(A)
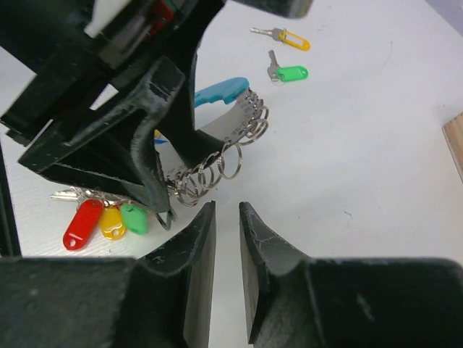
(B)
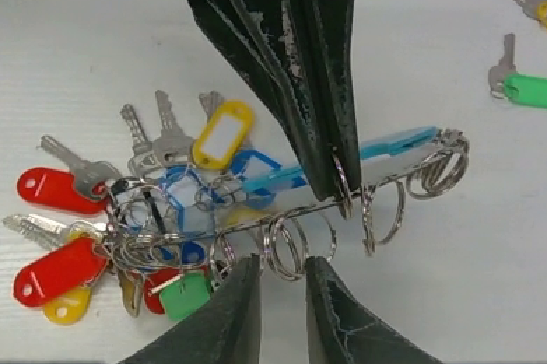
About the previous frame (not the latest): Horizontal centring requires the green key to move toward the right.
